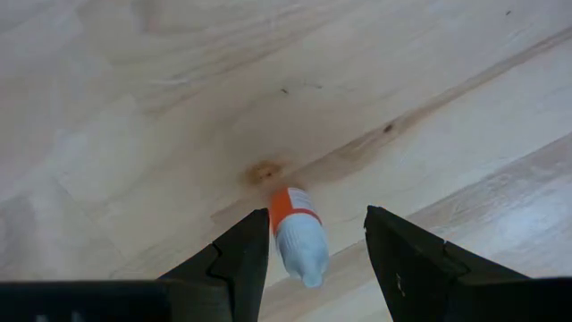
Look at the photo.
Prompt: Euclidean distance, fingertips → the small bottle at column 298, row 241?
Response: 19 millimetres.

